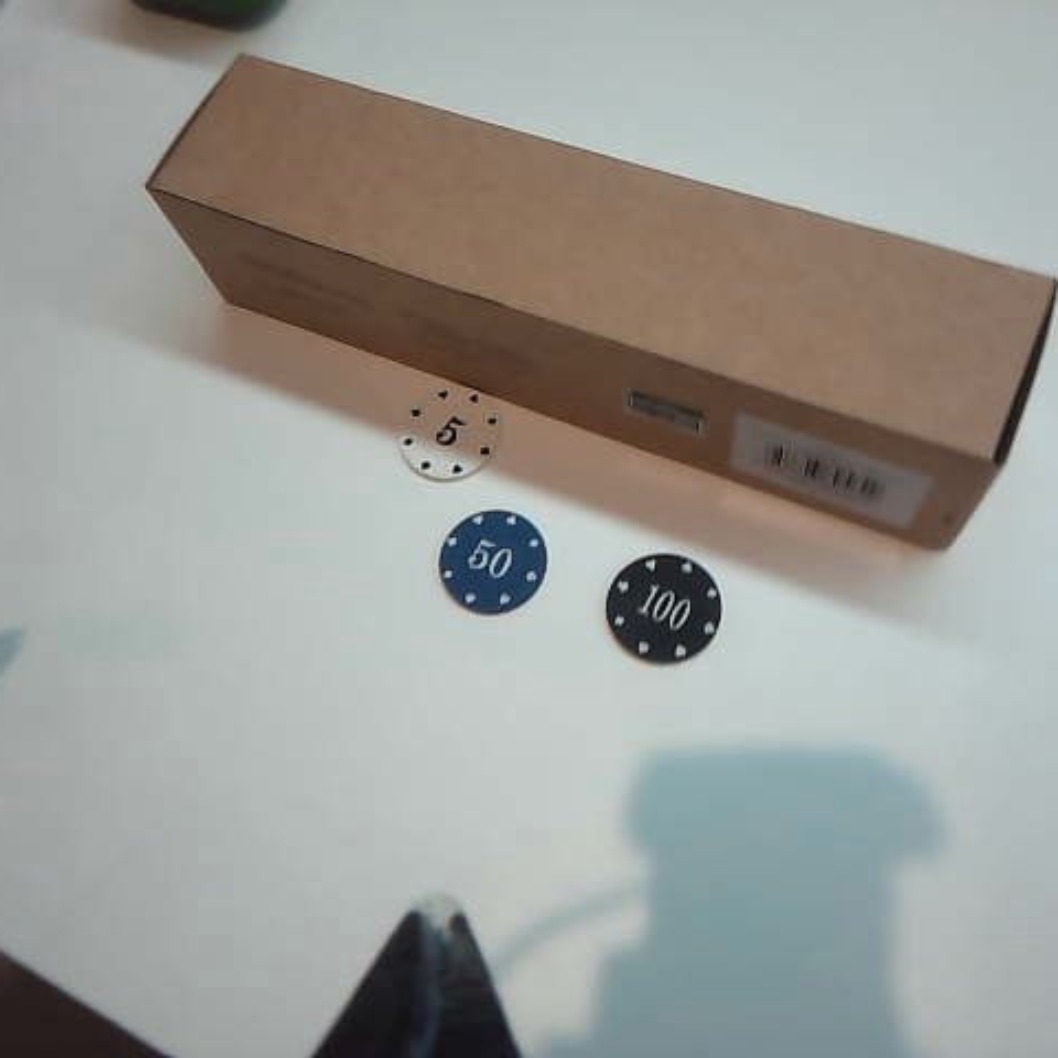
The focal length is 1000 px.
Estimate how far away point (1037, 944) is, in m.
0.289
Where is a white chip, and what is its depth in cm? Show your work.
Pixel: (450, 428)
Edge pixels: (442, 479), (459, 385)
Size in the image = √((459 - 442)² + (479 - 385)²) = 96 px
Actual size ≈ 3.8 cm
Depth = focal length × actual size / size in the image = 1000 × 3.8 / 96 = 39.6 cm
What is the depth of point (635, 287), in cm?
30.6
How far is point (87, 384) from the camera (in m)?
0.405
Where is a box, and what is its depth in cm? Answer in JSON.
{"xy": [836, 364], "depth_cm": 28.8}
